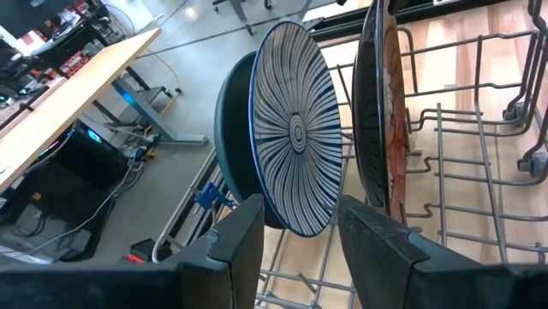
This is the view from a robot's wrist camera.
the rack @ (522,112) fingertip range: 13 inches
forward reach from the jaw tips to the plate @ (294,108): 8 inches
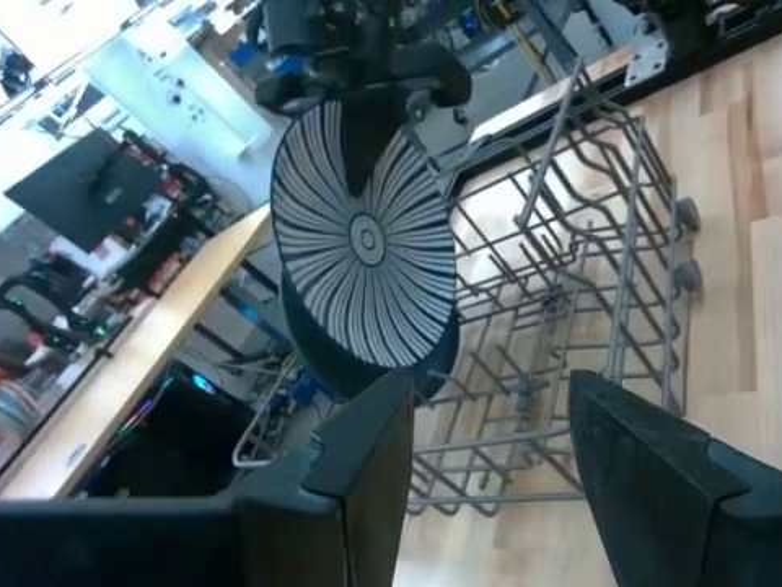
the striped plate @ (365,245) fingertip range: 13 inches
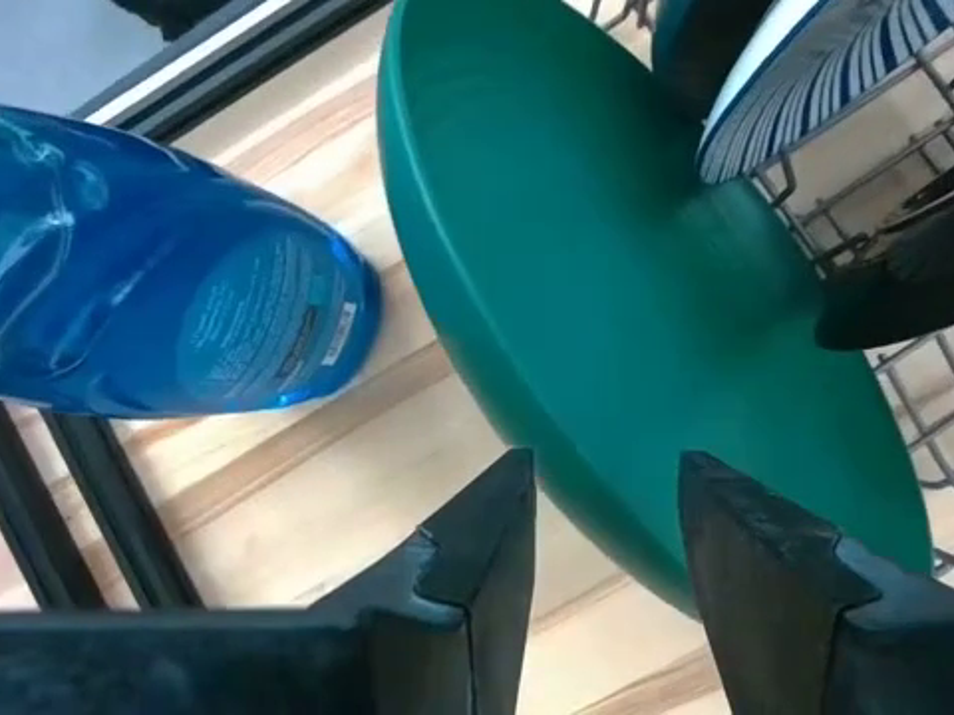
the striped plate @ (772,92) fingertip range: 6 inches
